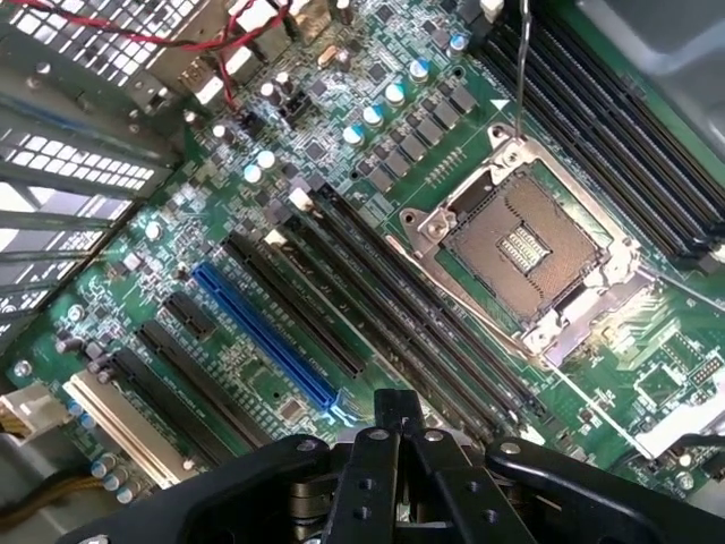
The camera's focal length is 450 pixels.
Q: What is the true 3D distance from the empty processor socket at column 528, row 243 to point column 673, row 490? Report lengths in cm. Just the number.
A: 13.8
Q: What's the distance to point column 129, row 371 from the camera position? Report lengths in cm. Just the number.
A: 21.3
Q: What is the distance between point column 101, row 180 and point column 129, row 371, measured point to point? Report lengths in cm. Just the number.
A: 9.2
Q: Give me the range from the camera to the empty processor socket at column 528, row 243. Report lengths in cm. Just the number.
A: 20.7
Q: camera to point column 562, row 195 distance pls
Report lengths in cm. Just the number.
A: 20.5
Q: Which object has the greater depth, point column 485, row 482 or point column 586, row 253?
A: point column 586, row 253
